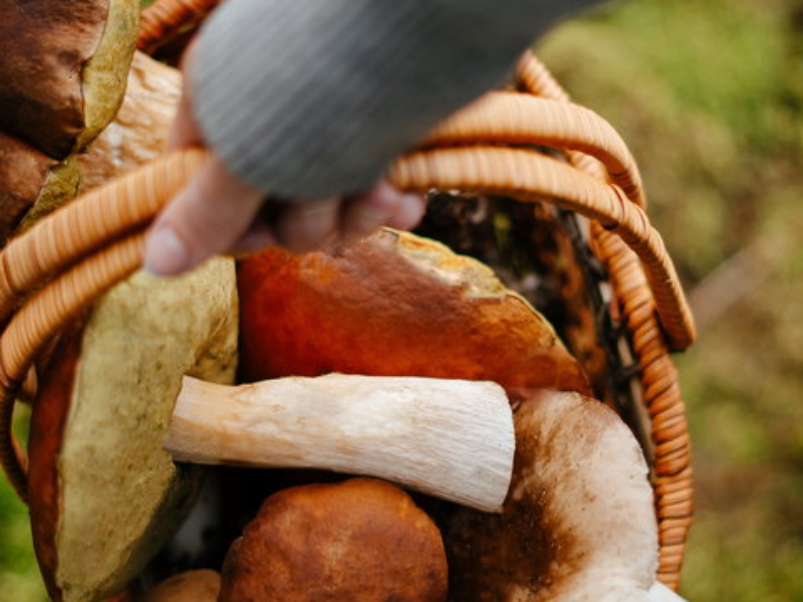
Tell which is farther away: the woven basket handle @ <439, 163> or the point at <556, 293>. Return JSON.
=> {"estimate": "point at <556, 293>"}
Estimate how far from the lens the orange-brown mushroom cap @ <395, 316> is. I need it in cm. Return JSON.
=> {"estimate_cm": 39.2}
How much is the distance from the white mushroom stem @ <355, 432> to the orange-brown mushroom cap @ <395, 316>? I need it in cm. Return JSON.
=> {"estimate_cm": 4.1}
